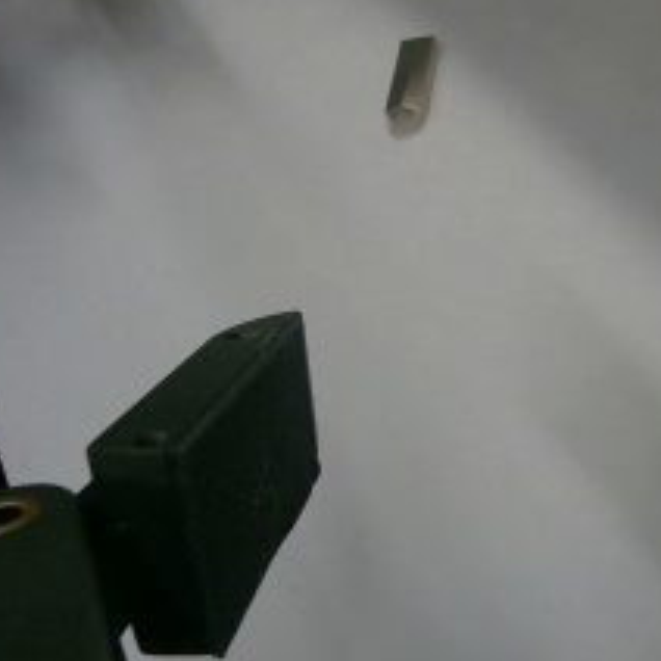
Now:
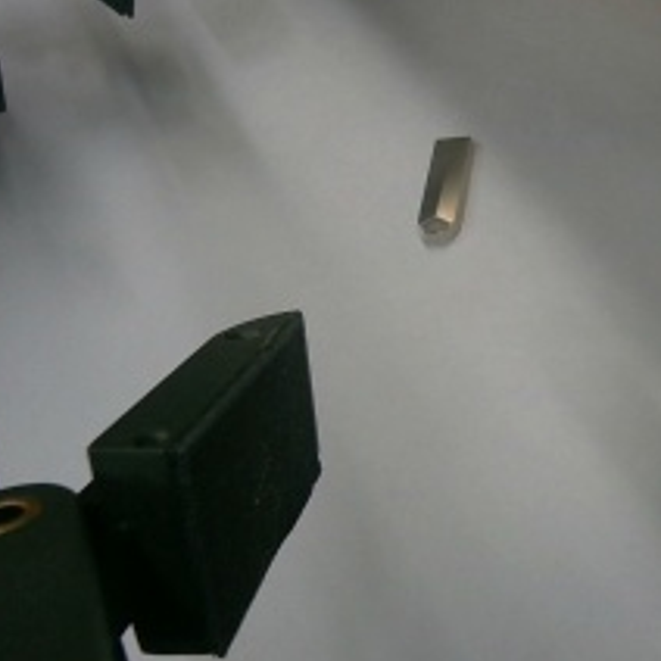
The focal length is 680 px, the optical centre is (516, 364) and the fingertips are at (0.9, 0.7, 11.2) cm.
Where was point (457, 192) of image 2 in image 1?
[423, 85]
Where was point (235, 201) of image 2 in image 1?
[208, 110]
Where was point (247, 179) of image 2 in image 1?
[219, 94]
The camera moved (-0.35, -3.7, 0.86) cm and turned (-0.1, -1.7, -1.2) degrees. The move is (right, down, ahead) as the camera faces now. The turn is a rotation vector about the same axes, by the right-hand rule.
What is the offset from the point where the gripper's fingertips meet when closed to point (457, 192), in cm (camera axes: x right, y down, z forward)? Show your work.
In image 1: (423, 85)
Lens distortion: small
Corrected for the turn = (423, 85) rotated by (0.1, 1.7, 1.2) degrees = (449, 83)
Parallax in y = 83 - 192 = -109 px
Pixels from centre = 83 - 364 = -281 px
Depth = (focal length * move down - pixels from centre * move ahead) / parallax = (680 * (-3.7) - (-281) * 0.86) / (-109) = (-2516 - (-241.66)) / (-109) = -2274.34 / (-109) = 20.9 cm
Right of the camera = (x - centre x) * depth / focal length = (457 - 516) * 20.9 / 680 = -1.8 cm
Down from the camera = (y - centre y) * depth / focal length = (192 - 364) * 20.9 / 680 = -5.3 cm
Offset = (right, down, depth) - fingertips = (-1.8, -5.3, 20.9) - (0.9, 0.7, 11.2) = (-2.7, -6.0, 9.7) cm
Would the fingertips close on that exact spot? no
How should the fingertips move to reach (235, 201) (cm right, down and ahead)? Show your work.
In image 1: (208, 110)
Lens distortion: small
Corrected for the turn = (208, 110) rotated by (0.1, 1.7, 1.2) degrees = (237, 106)
Parallax in y = 106 - 201 = -95 px
Pixels from centre = 106 - 364 = -258 px
Depth = (focal length * move down - pixels from centre * move ahead) / parallax = (680 * (-3.7) - (-258) * 0.86) / (-95) = (-2516 - (-221.88)) / (-95) = -2294.12 / (-95) = 24.1 cm
Right of the camera = (x - centre x) * depth / focal length = (235 - 516) * 24.1 / 680 = -10.0 cm
Down from the camera = (y - centre y) * depth / focal length = (201 - 364) * 24.1 / 680 = -5.8 cm
Offset = (right, down, depth) - fingertips = (-10.0, -5.8, 24.1) - (0.9, 0.7, 11.2) = (-10.9, -6.5, 12.9) cm
Would the fingertips close on that exact spot? no
